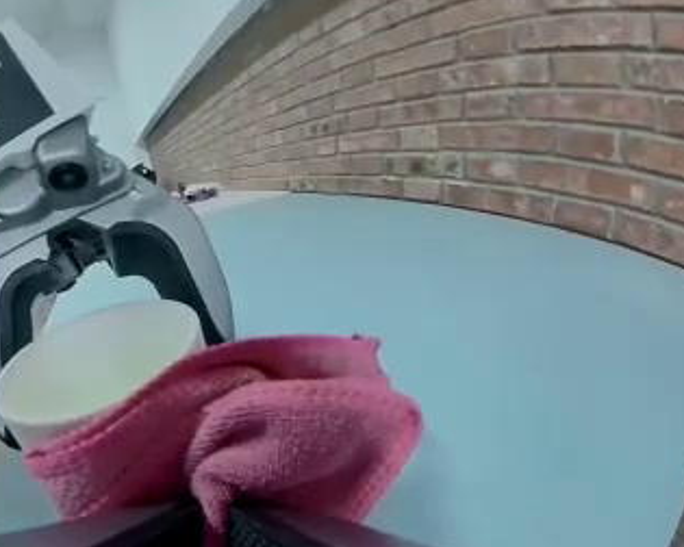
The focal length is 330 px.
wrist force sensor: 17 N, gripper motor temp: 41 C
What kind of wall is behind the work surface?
It's a brick wall, mostly reddish-brown.

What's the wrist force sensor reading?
17 N

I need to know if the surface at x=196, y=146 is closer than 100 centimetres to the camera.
no

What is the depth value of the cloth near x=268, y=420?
~9 centimetres

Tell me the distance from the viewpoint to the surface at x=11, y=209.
~9 centimetres

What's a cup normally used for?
Holding drinks

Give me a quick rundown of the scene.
A gripper at the bottom edge is holding a bunched pink cloth against a white cup. Another robot gripper on the left is around the cup. They're over a light blue surface with a brick wall behind it.

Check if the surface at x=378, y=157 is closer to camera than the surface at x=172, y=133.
yes

